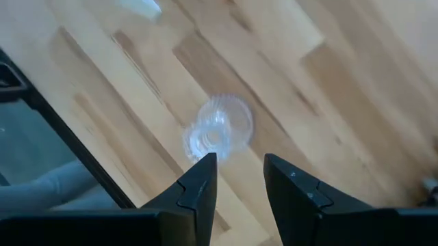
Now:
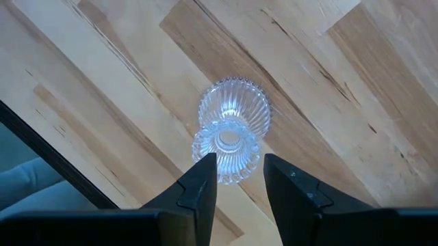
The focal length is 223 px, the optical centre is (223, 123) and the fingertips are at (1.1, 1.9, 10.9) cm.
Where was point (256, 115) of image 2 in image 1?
[241, 123]
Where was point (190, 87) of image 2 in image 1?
[192, 99]
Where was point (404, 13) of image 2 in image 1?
[359, 50]
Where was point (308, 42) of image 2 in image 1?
[286, 69]
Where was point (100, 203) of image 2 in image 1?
[114, 194]
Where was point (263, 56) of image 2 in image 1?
[249, 78]
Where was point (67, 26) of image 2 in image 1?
[104, 50]
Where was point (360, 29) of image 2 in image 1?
[325, 59]
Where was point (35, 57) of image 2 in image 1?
[79, 72]
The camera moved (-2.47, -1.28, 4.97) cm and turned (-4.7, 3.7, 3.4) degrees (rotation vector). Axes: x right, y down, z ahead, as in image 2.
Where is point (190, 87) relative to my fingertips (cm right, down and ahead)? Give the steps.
Same point in image 1: (192, 99)
Lens distortion: small
Without the rotation = (192, 99) rotated by (4.7, -3.7, -3.4) degrees = (175, 82)
Shift in x = 175 - 190 = -15 px
Pixels from centre = 175 - 223 = -48 px
Depth = (focal length * move right - pixels from centre * move ahead) / shift = (223 * (-2.47) - (-48) * 4.97) / (-15) = (-550.81 - (-238.56)) / (-15) = -312.25 / (-15) = 20.8 cm
Right of the camera = (x - centre x) * depth / focal length = (190 - 223) * 20.8 / 223 = -3.1 cm
Down from the camera = (y - centre y) * depth / focal length = (87 - 123) * 20.8 / 223 = -3.4 cm
From the fingertips = (right, down, depth) - fingertips = (-3.1, -3.4, 20.8) - (1.1, 1.9, 10.9) = (-4.2, -5.3, 9.9) cm
Would closing now pinch that exact spot? no
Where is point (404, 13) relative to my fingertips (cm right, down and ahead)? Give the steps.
Same point in image 1: (359, 50)
Lens distortion: small
Without the rotation = (359, 50) rotated by (4.7, -3.7, -3.4) degrees = (339, 25)
Shift in x = 339 - 404 = -65 px
Pixels from centre = 339 - 223 = 116 px
Depth = (focal length * move right - pixels from centre * move ahead) / shift = (223 * (-2.47) - 116 * 4.97) / (-65) = (-550.81 - 576.52) / (-65) = -1127.33 / (-65) = 17.3 cm
Right of the camera ~ 14.2 cm
Down from the camera ~ -8.7 cm
From the fingertips = (right, down, depth) - fingertips = (14.2, -8.7, 17.3) - (1.1, 1.9, 10.9) = (13.1, -10.6, 6.4) cm
Would closing now pinch that exact spot? no
